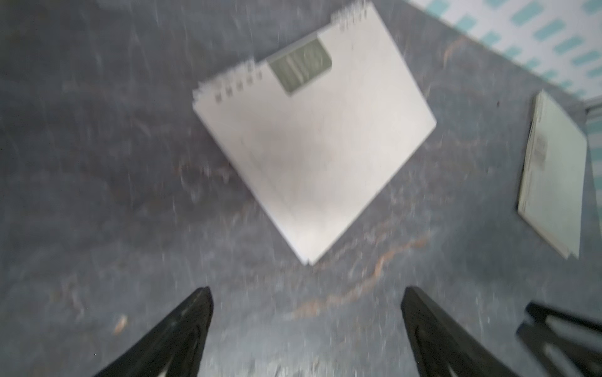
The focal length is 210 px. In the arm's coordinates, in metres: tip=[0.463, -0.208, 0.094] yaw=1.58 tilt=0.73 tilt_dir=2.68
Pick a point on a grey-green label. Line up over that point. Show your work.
Grey-green label: pixel (295, 68)
Going straight down, the gripper lands at: (266, 268)
Gap right in the picture ~ 0.022 m
Gap up in the picture ~ 0.165 m
Picture right, in the arm's axes = (cos(yaw), sin(yaw)) = (cos(1.58), sin(1.58)) = (-0.009, 1.000)
Picture up, in the arm's axes = (-sin(yaw), cos(yaw)) = (-1.000, -0.009)
Move = gap right * picture right + gap up * picture up = 0.022 * (-0.009, 1.000) + 0.165 * (-1.000, -0.009) = (-0.165, 0.021) m
Target = tip + move = (0.463, -0.208) + (-0.165, 0.021) = (0.298, -0.187) m
Distance to move = sqrt((-0.165)**2 + 0.021**2) = 0.166 m
Already lined up (within 0.02 m)? 0.166 >= 0.02, so no
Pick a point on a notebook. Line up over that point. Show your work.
Notebook: pixel (318, 118)
Going straight down, the gripper lands at: (266, 268)
Gap right in the picture ~ 0.043 m
Gap up in the picture ~ 0.122 m
Picture right, in the arm's axes = (cos(yaw), sin(yaw)) = (cos(1.58), sin(1.58)) = (-0.009, 1.000)
Picture up, in the arm's axes = (-sin(yaw), cos(yaw)) = (-1.000, -0.009)
Move = gap right * picture right + gap up * picture up = 0.043 * (-0.009, 1.000) + 0.122 * (-1.000, -0.009) = (-0.122, 0.042) m
Target = tip + move = (0.463, -0.208) + (-0.122, 0.042) = (0.341, -0.166) m
Distance to move = sqrt((-0.122)**2 + 0.042**2) = 0.129 m
Already lined up (within 0.02 m)? 0.129 >= 0.02, so no
